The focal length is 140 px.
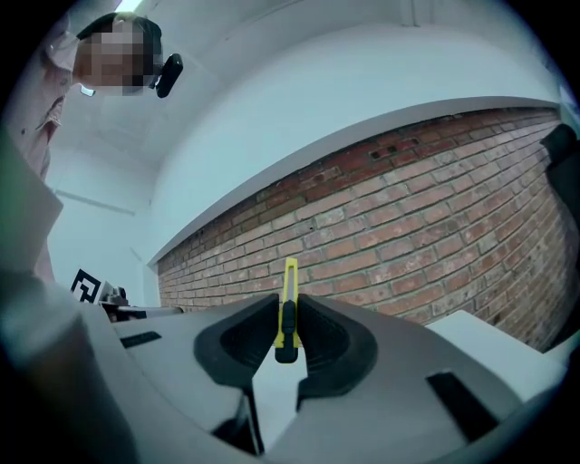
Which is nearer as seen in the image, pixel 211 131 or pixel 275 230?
pixel 275 230

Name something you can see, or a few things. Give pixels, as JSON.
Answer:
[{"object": "yellow utility knife", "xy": [288, 294]}]

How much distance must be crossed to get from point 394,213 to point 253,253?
58.6 cm

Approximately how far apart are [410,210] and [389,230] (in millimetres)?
103

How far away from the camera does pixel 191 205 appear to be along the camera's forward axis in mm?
706

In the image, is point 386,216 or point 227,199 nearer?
point 386,216

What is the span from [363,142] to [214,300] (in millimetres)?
1090

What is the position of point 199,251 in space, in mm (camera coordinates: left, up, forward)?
(627, -151, 827)

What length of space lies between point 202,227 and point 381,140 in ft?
3.683

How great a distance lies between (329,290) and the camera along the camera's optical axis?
1.431ft

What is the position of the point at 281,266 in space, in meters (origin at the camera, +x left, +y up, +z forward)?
(0.041, -0.150, 0.535)

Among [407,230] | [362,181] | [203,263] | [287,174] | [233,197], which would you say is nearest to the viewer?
[407,230]

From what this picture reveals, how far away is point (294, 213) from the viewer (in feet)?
1.816

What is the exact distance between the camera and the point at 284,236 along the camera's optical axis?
0.555 meters

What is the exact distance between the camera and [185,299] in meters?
0.842

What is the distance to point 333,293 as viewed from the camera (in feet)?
1.408

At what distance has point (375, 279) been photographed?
0.378 m

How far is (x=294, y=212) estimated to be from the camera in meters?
0.553
